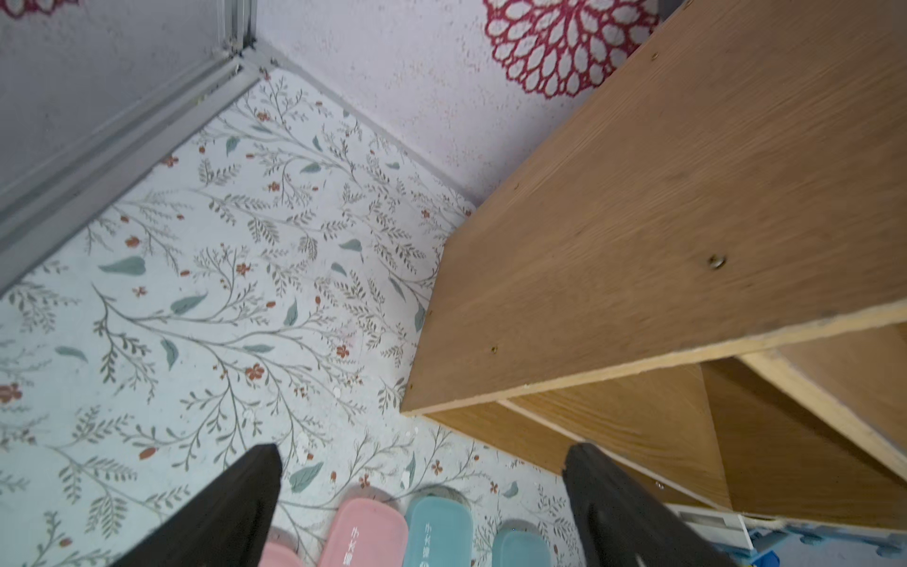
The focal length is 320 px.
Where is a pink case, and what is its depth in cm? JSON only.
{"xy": [370, 532], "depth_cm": 29.4}
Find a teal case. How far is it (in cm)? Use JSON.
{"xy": [439, 546], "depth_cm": 31.7}
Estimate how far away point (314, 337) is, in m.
0.355
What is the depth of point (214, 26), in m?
0.452
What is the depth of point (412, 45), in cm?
44.6
